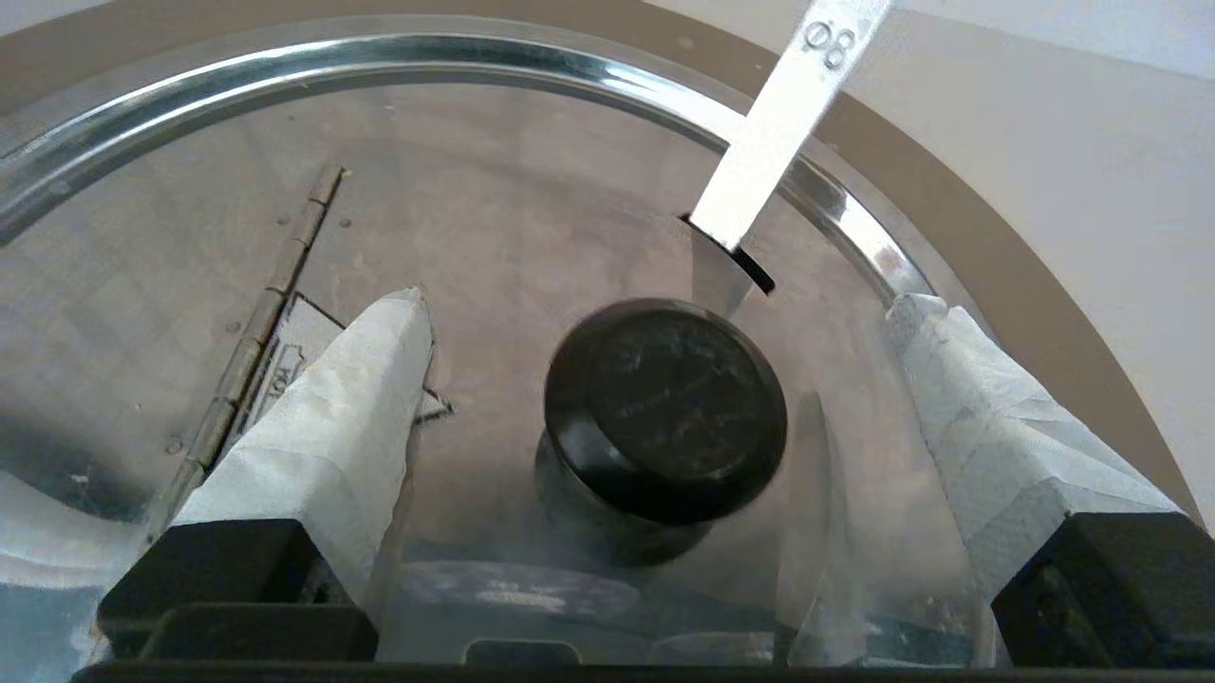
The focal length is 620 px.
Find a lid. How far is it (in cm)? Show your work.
Pixel: (664, 399)
Endpoints: (579, 324), (753, 498)
Span in pixels = √((753 − 579)² + (498 − 324)²) = 246 px
True span ≈ 4.4 cm
Distance from the camera = focal length × true span ÷ span in pixels = 620 × 4.4 ÷ 246 = 11.1 cm
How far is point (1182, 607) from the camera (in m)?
0.071
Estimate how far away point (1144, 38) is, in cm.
25.4
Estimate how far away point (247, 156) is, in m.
0.150
